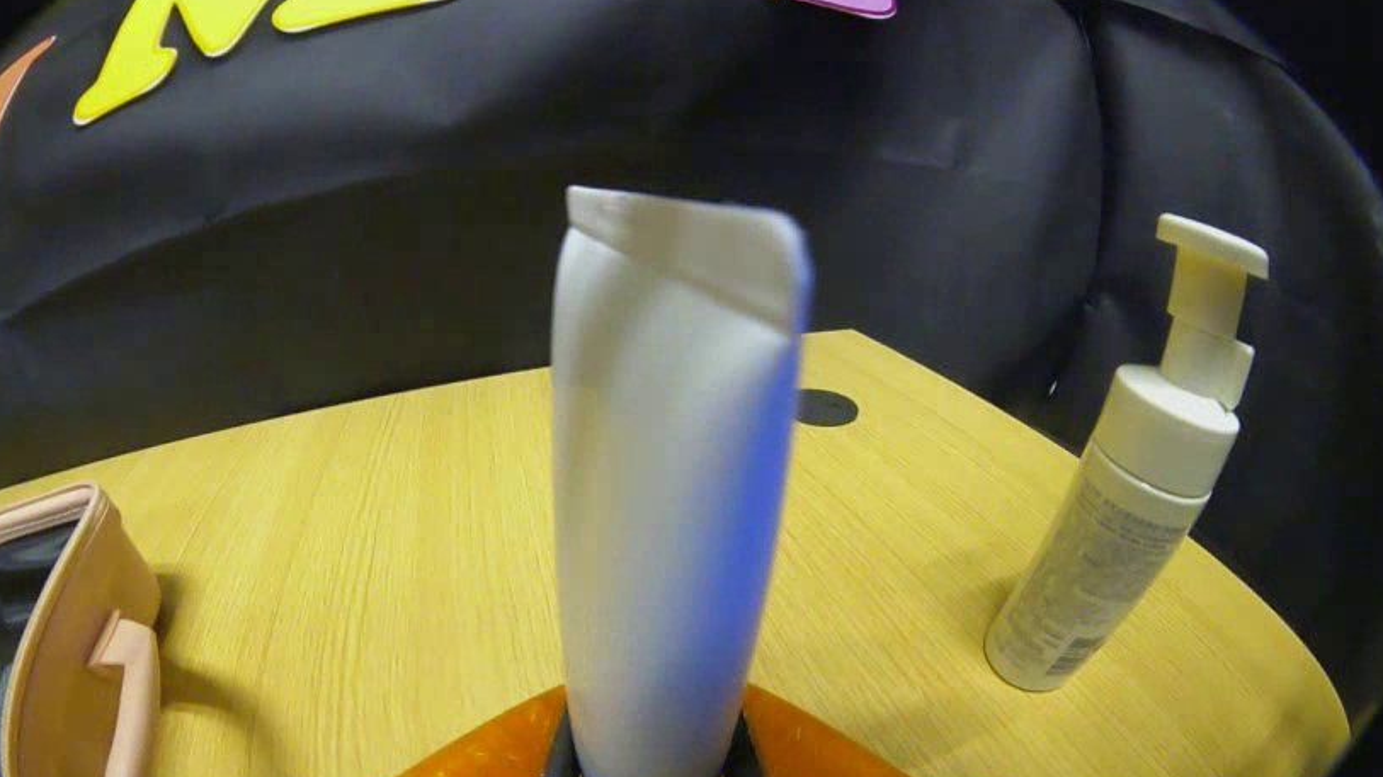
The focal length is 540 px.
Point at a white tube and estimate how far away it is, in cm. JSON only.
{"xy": [684, 274], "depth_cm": 5.8}
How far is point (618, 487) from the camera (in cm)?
6.9
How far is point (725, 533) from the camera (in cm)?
6.9
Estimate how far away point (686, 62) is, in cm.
27.0
